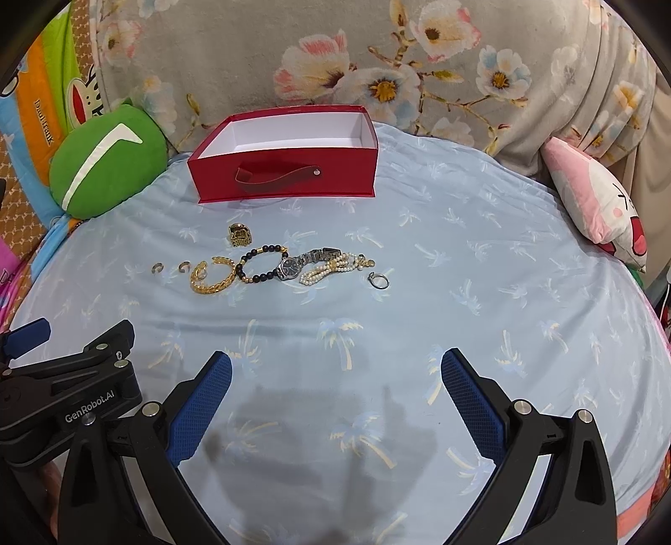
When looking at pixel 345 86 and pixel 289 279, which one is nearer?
pixel 289 279

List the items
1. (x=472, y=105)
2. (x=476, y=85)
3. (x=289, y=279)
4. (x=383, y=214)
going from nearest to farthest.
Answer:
(x=289, y=279) → (x=383, y=214) → (x=476, y=85) → (x=472, y=105)

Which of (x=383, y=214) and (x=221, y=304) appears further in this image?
(x=383, y=214)

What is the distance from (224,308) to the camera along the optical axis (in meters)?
0.261

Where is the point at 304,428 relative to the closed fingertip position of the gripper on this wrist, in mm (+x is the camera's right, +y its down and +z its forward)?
(-27, 79, 51)

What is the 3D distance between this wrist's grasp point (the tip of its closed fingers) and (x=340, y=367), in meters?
0.098

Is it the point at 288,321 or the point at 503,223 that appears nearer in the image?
the point at 288,321

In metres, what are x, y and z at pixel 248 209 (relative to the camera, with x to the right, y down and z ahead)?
(-0.146, -0.119, 0.402)

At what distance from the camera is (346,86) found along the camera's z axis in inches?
19.35

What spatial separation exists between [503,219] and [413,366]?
1.217ft

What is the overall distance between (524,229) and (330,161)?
384mm

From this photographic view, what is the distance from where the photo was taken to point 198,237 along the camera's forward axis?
351 millimetres

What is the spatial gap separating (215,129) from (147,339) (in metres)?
0.454

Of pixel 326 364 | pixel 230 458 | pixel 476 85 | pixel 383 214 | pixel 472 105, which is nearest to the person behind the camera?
pixel 230 458

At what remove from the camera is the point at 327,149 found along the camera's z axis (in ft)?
1.187

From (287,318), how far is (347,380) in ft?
0.288

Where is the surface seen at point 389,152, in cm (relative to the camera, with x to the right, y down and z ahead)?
(11.9, -29.3, 52.8)

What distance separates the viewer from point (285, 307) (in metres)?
0.265

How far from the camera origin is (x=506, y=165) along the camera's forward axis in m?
0.566

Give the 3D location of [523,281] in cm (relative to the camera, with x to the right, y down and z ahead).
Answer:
(26.4, 0.0, 29.9)

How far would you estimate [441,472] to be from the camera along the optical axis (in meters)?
0.151

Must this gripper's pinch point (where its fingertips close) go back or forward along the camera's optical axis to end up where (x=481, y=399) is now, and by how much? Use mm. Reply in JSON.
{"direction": "back", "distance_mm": 56}

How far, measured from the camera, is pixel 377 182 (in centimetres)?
46.9

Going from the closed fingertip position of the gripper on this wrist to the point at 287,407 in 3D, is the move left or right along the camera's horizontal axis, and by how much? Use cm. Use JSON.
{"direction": "left", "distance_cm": 4.1}

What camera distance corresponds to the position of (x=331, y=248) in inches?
12.50

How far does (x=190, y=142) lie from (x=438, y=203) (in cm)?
65.9

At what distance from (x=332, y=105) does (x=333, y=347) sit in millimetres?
538
